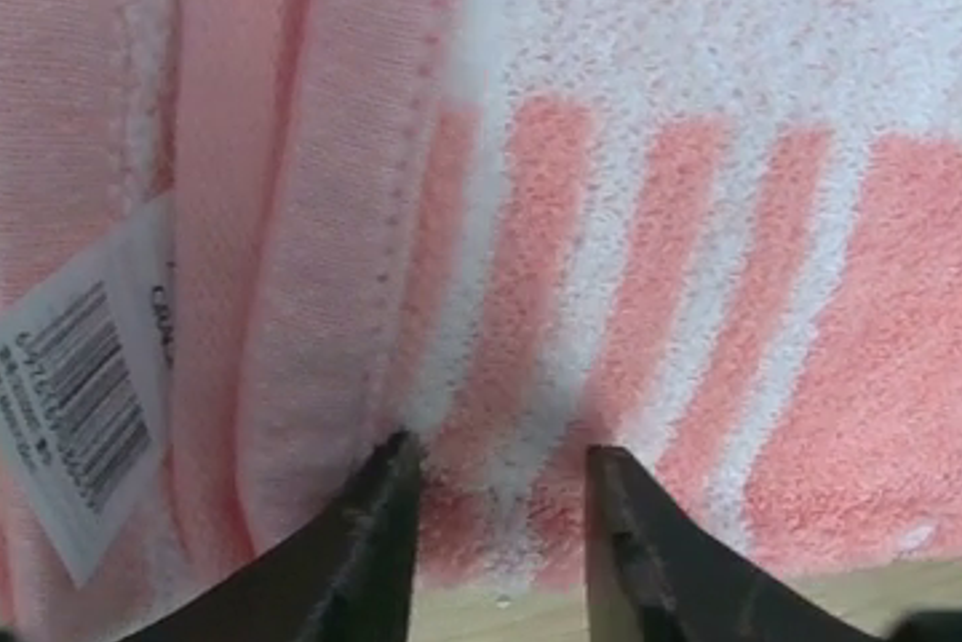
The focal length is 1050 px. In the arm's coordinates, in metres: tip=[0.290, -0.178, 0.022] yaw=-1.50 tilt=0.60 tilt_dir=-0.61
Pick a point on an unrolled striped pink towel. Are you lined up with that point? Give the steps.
Unrolled striped pink towel: pixel (832, 97)
Going straight down, the gripper lands at: (505, 460)
Gap right in the picture ~ 0.048 m
Gap up in the picture ~ 0.049 m
Picture right, in the arm's axes = (cos(yaw), sin(yaw)) = (cos(-1.50), sin(-1.50)) = (0.071, -0.997)
Picture up, in the arm's axes = (-sin(yaw), cos(yaw)) = (0.997, 0.071)
Move = gap right * picture right + gap up * picture up = 0.048 * (0.071, -0.997) + 0.049 * (0.997, 0.071) = (0.052, -0.044) m
Target = tip + move = (0.290, -0.178) + (0.052, -0.044) = (0.342, -0.222) m
Distance to move = sqrt(0.052**2 + (-0.044)**2) = 0.068 m
Lined up (within 0.02 m)? 0.068 >= 0.02, so no
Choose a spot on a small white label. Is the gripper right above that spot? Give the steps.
Small white label: pixel (65, 378)
Going straight down, the gripper lands at: (505, 460)
Gap right in the picture ~ -0.054 m
Gap up in the picture ~ 0.028 m
Picture right, in the arm's axes = (cos(yaw), sin(yaw)) = (cos(-1.50), sin(-1.50)) = (0.071, -0.997)
Picture up, in the arm's axes = (-sin(yaw), cos(yaw)) = (0.997, 0.071)
Move = gap right * picture right + gap up * picture up = -0.054 * (0.071, -0.997) + 0.028 * (0.997, 0.071) = (0.024, 0.056) m
Target = tip + move = (0.290, -0.178) + (0.024, 0.056) = (0.314, -0.122) m
Distance to move = sqrt(0.024**2 + 0.056**2) = 0.061 m
Lined up (within 0.02 m)? 0.061 >= 0.02, so no
